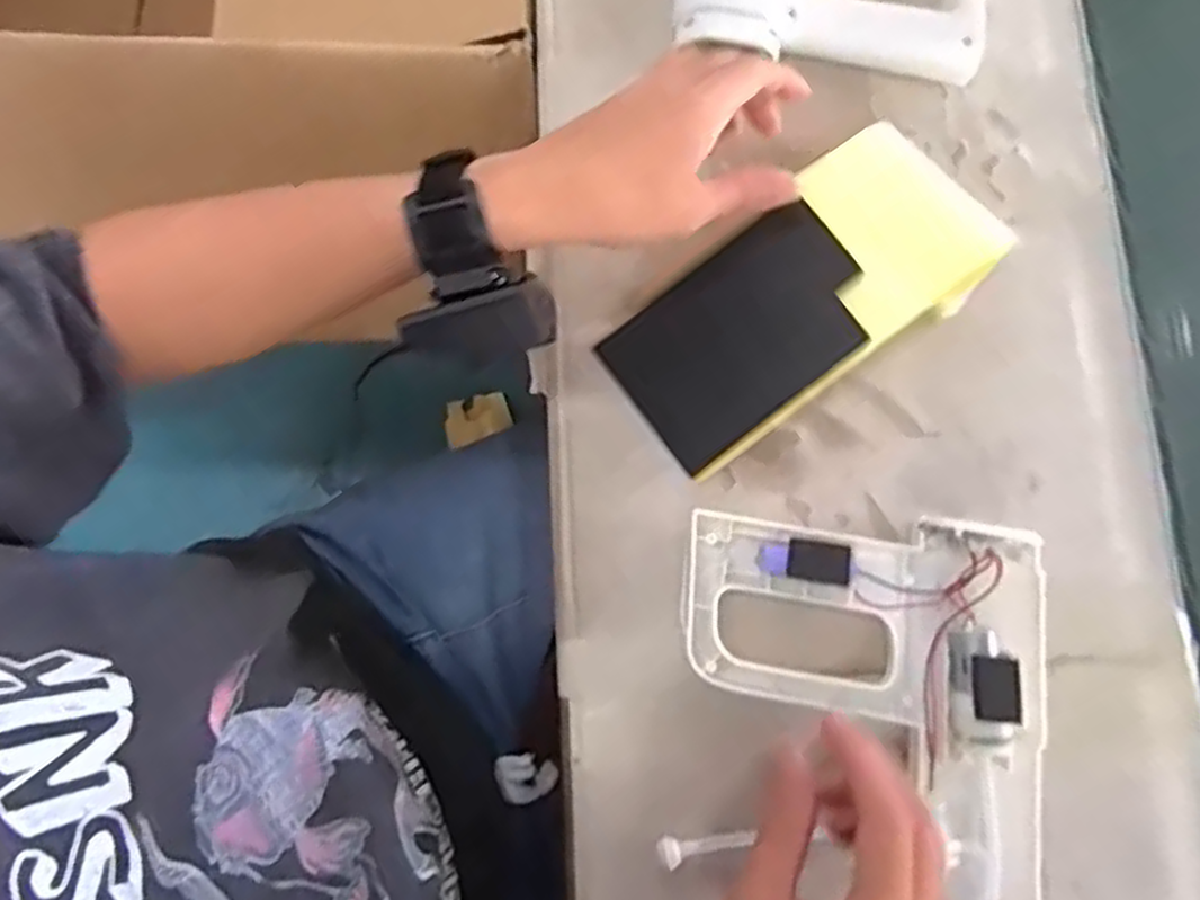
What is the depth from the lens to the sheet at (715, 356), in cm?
45.1
